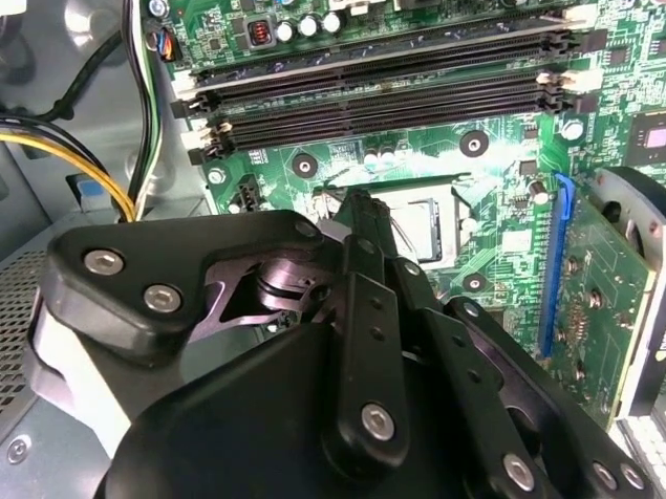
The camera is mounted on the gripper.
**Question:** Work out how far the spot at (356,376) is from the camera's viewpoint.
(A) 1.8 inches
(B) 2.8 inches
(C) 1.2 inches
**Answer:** (B) 2.8 inches

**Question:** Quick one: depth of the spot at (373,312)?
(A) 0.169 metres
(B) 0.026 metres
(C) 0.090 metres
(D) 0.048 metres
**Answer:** (C) 0.090 metres

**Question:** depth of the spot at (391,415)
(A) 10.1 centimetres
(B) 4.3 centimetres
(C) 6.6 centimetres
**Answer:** (C) 6.6 centimetres

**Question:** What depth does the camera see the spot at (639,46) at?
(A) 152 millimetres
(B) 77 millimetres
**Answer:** (A) 152 millimetres

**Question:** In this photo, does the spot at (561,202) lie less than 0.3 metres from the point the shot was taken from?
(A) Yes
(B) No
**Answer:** (A) Yes

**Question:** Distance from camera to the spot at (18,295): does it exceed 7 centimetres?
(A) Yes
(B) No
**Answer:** (A) Yes

